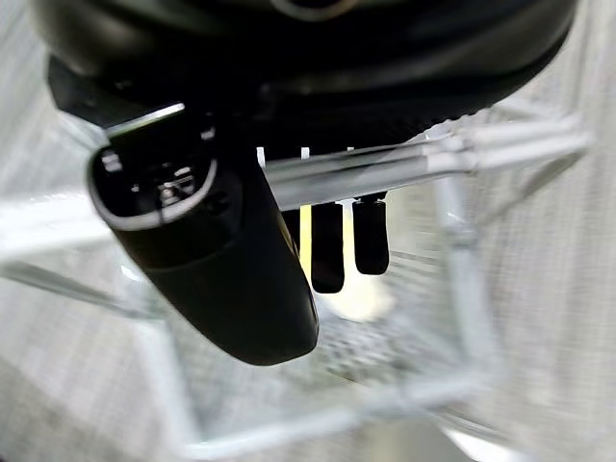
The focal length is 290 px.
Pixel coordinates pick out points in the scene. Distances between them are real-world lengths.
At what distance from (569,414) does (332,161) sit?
2.210ft

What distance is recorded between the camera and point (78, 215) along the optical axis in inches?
5.03

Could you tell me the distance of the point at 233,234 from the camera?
6.0cm

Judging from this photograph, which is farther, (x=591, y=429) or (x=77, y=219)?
(x=591, y=429)

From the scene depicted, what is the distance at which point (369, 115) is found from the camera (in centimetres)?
6.4

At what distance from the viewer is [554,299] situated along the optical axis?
54.1cm

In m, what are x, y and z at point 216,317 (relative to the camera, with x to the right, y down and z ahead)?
(-0.023, 0.020, 0.074)

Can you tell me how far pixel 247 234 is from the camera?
63 millimetres

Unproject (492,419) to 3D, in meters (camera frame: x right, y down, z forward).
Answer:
(0.333, 0.321, 0.517)

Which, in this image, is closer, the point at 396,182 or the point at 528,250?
the point at 396,182

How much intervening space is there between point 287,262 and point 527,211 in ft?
2.271

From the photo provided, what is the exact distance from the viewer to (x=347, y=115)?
63 mm

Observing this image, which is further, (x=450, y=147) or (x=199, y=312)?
(x=450, y=147)

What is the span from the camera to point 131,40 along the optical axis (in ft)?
0.145

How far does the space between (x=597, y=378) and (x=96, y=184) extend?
0.742 meters

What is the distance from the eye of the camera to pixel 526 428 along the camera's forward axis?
1.642 feet

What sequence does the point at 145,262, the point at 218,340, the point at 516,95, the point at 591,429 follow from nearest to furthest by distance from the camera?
the point at 145,262, the point at 218,340, the point at 591,429, the point at 516,95

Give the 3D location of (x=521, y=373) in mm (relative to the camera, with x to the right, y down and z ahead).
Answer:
(390, 243, 524)

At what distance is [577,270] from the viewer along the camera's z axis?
543 millimetres

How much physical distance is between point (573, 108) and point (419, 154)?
785 millimetres

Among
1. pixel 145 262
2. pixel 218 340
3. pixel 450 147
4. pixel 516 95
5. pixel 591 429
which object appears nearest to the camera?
pixel 145 262

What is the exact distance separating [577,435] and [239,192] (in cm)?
71.9

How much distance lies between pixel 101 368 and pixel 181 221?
0.922 metres
